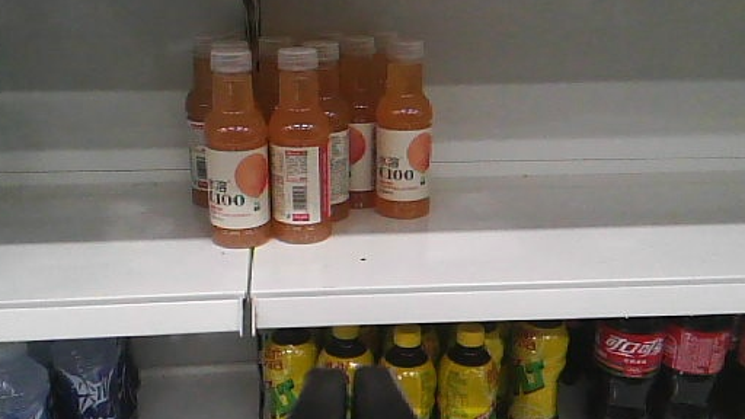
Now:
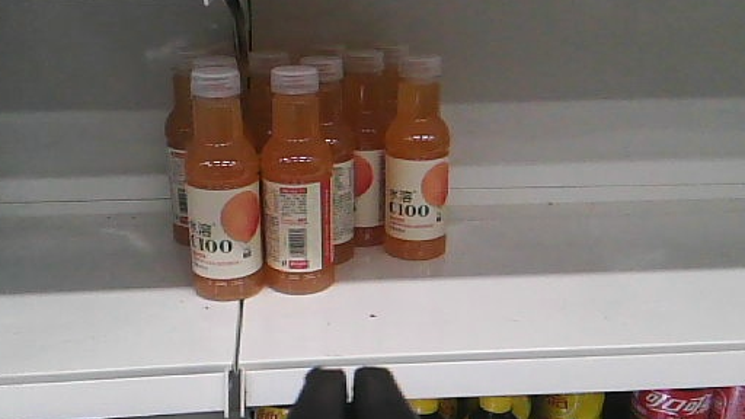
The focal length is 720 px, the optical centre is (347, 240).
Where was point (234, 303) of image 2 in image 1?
[246, 250]
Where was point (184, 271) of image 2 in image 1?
[202, 226]
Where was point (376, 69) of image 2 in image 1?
[368, 52]
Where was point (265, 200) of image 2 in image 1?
[272, 162]
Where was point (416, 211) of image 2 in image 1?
[403, 175]
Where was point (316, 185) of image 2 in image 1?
[315, 149]
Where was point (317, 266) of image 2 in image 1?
[317, 220]
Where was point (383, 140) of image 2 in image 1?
[374, 114]
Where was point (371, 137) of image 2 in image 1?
[364, 112]
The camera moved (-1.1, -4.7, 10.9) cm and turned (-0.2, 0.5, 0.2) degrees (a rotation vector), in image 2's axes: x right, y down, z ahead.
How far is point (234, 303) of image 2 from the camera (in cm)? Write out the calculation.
Same point in image 1: (246, 250)
Lens distortion: small
Without the rotation = (246, 250) rotated by (0.2, -0.5, -0.2) degrees = (240, 248)
Disparity in y = 248 − 303 = -55 px
Pixels from centre = 248 − 240 = 8 px
Depth = (focal length × move down − pixels from centre × move ahead) / disparity = (720 × (-4.7) − 8 × 10.9) / (-55) = (-3384 − 87.2) / (-55) = -3471.2 / (-55) = 63.1 cm
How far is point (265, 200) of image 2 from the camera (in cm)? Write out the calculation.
Same point in image 1: (272, 162)
Lens distortion: small
Without the rotation = (272, 162) rotated by (0.2, -0.5, -0.2) degrees = (265, 160)
Disparity in y = 160 − 200 = -40 px
Pixels from centre = 160 − 240 = -80 px
Depth = (focal length × move down − pixels from centre × move ahead) / disparity = (720 × (-4.7) − (-80) × 10.9) / (-40) = (-3384 − (-872)) / (-40) = -2512 / (-40) = 62.8 cm
